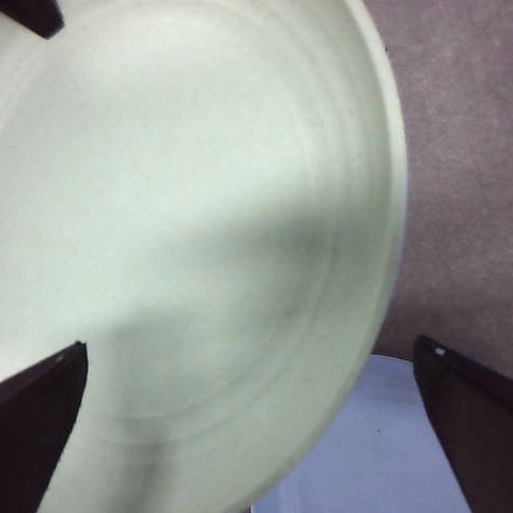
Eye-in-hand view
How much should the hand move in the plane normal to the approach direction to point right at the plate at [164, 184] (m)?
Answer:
left 0.029 m, then up 0.038 m
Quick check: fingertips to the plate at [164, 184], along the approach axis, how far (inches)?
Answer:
1.8 in
